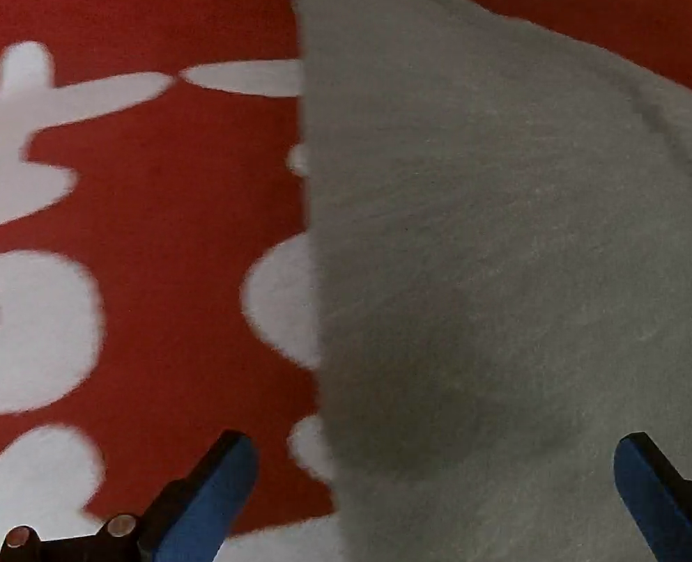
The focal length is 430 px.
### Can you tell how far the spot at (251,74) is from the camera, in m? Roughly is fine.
The spot at (251,74) sits about 0.18 m away.

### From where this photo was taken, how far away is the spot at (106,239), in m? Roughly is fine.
The depth is 0.15 m.

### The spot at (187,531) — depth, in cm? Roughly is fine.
8 cm.

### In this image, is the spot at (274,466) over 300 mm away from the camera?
no

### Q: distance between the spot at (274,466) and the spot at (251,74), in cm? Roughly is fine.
They're about 16 cm apart.

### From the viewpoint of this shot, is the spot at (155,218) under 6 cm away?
no

